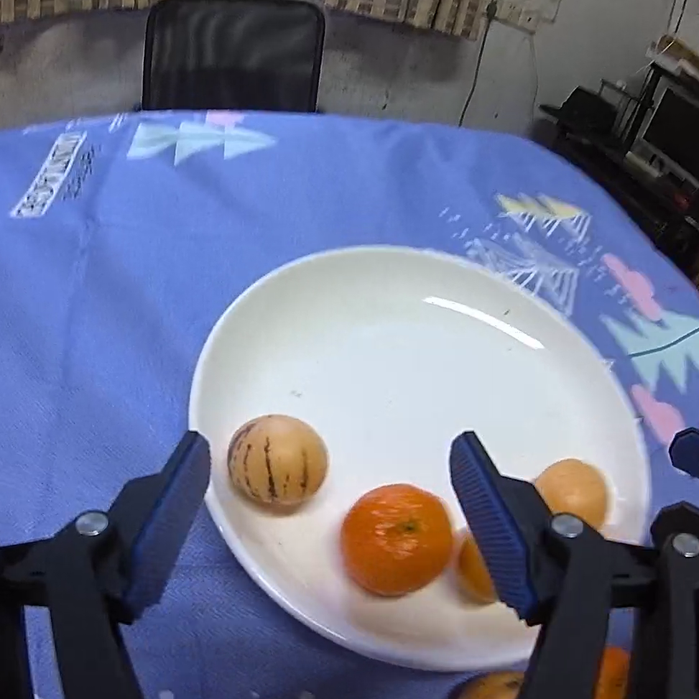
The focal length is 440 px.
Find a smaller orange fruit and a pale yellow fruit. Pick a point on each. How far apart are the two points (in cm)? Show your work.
Smaller orange fruit: at (398, 532), depth ≈ 14.8 cm
Pale yellow fruit: at (278, 461), depth ≈ 16.7 cm
Difference in the image plane ≈ 5.1 cm
Depth difference = 16.7 - 14.8 = 1.9 cm
Distance = sqrt(difference in the image plane^2 + depth difference^2) = sqrt(5.1^2 + 1.9^2) = 5.4 cm
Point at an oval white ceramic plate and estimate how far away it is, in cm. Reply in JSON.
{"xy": [398, 350], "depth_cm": 27.0}
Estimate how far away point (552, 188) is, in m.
0.497
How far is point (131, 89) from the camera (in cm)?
102.2
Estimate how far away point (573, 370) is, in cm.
26.4
